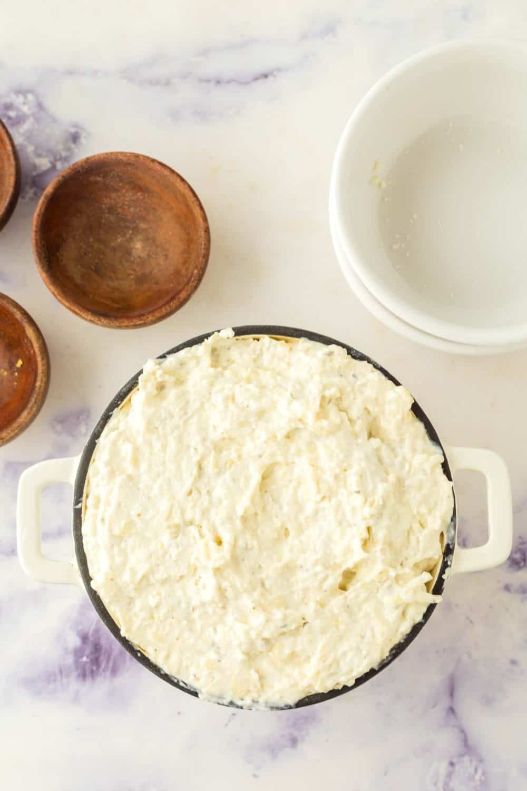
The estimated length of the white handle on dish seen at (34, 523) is 56 mm.
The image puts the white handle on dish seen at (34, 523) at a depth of 575 mm.
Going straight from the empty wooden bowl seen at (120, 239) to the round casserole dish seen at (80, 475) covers 149 mm.
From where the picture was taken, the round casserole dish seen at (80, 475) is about 566 mm away.
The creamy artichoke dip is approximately 168 mm in width.
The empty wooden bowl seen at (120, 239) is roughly 92 mm across.
